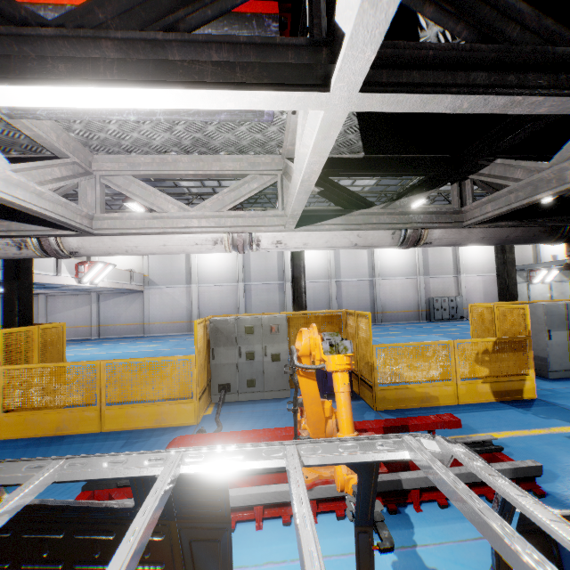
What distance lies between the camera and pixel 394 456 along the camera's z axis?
1.53 meters

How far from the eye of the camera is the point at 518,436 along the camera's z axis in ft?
16.9

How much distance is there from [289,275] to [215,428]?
19215mm

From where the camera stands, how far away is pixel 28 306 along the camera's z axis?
748cm

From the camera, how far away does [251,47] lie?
1007mm

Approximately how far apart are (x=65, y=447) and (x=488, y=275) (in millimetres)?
31445

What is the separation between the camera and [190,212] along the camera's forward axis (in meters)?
2.93

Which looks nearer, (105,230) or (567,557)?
(567,557)

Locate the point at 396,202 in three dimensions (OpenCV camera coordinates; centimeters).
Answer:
(124, -92, 317)

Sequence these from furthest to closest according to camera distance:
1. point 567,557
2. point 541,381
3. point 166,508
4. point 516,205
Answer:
point 541,381 > point 516,205 > point 567,557 > point 166,508

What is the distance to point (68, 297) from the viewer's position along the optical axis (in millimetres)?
23484

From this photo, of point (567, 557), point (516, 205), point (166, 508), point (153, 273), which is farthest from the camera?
point (153, 273)

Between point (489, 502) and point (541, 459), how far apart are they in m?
1.68

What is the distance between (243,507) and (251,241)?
3.12 m

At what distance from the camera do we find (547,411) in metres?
6.16

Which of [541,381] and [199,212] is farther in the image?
[541,381]

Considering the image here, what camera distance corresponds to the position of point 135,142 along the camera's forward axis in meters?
2.71

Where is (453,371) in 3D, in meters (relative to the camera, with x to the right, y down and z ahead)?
(4.00, 2.06, 6.75)

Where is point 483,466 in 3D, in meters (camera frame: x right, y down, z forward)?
(1.01, 0.92, 1.45)

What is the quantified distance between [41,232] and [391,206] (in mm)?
3611

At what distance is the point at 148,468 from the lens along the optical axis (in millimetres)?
1492

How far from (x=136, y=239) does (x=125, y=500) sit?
3.04 meters

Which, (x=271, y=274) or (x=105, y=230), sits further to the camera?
(x=271, y=274)
